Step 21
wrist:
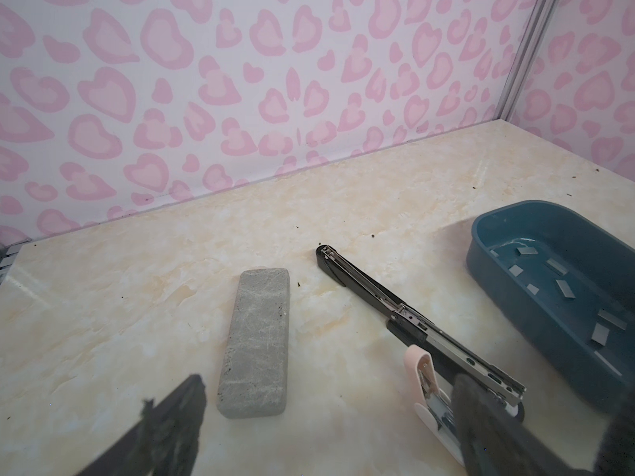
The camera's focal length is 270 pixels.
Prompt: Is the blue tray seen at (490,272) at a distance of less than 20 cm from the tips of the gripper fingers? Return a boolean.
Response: false

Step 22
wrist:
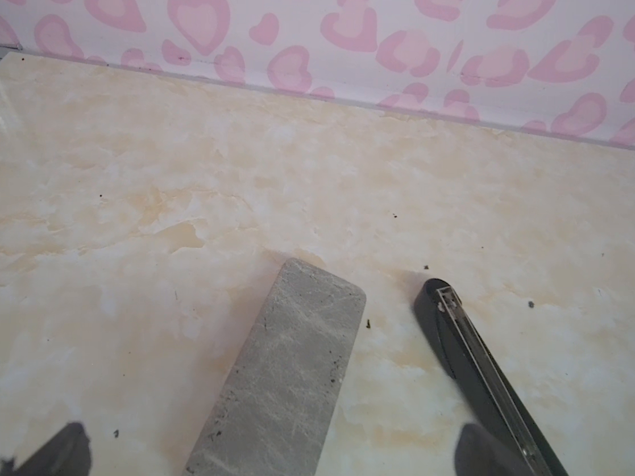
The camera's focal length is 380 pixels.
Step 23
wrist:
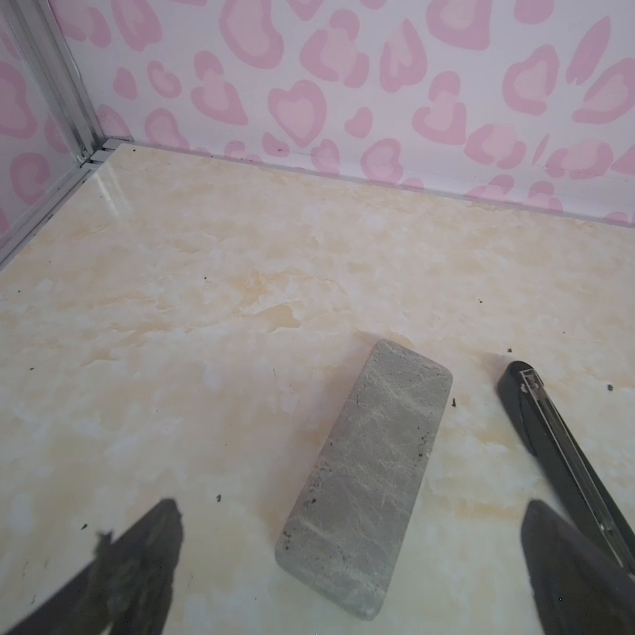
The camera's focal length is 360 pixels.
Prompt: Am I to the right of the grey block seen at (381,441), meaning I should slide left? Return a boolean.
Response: false

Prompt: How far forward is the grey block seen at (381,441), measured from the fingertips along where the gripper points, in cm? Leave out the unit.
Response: 11.6

